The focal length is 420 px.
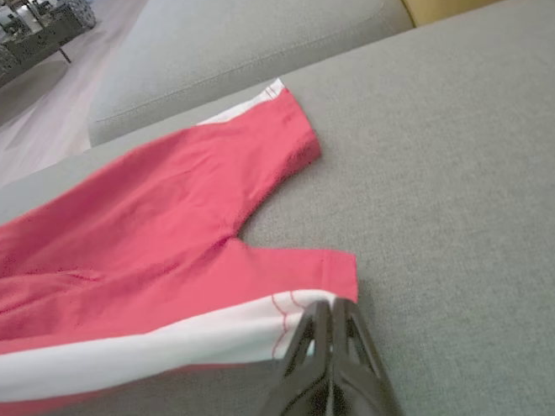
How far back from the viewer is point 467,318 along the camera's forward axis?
20.6 centimetres

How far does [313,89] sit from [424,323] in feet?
0.926

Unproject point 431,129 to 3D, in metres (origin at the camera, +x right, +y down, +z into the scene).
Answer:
(0.116, -0.058, 0.313)

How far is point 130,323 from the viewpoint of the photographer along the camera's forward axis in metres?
0.255

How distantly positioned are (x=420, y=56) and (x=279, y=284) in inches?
11.08

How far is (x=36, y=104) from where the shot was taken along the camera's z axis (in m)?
2.270

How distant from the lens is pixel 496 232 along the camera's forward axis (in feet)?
0.762

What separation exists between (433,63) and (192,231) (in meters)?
0.259

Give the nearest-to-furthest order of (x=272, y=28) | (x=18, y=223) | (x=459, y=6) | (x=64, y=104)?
(x=18, y=223)
(x=459, y=6)
(x=272, y=28)
(x=64, y=104)

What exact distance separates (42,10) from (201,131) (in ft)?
9.868

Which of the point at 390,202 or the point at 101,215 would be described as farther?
the point at 101,215

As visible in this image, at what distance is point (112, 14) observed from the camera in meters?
3.101

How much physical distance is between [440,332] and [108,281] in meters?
0.215

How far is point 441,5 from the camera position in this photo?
0.586 metres

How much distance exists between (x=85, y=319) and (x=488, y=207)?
0.265 m

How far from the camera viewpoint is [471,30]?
1.337ft

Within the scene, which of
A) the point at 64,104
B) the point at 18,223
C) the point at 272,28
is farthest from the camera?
the point at 64,104

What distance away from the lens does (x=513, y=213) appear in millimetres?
236

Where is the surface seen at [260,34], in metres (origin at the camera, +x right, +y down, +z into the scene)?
(-0.023, -0.261, 0.692)

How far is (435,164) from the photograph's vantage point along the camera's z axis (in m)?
0.286

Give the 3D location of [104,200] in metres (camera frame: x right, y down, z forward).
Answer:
(-0.141, -0.005, 0.366)

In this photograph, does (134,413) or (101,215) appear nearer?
(134,413)

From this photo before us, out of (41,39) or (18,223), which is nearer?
(18,223)
